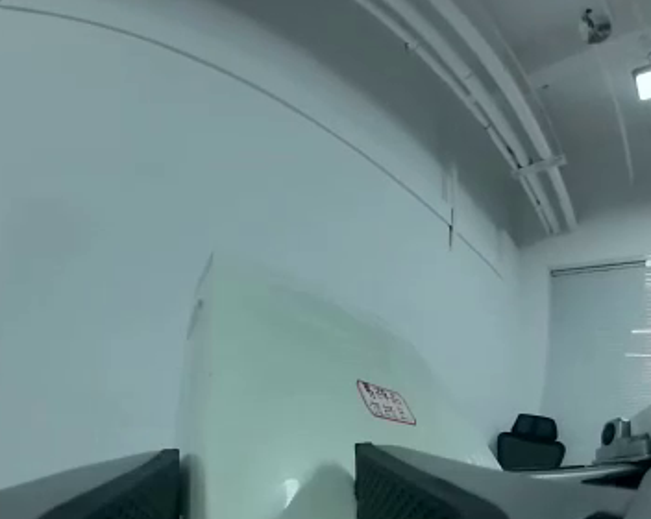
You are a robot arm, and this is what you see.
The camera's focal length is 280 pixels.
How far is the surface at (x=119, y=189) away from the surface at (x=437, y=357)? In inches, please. 62.0
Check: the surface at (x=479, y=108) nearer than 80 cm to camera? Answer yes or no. no
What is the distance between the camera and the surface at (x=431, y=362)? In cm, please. 137.9
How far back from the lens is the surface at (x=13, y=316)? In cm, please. 42.4
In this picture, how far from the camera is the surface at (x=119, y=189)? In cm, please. 66.2
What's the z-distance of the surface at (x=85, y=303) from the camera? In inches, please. 21.7
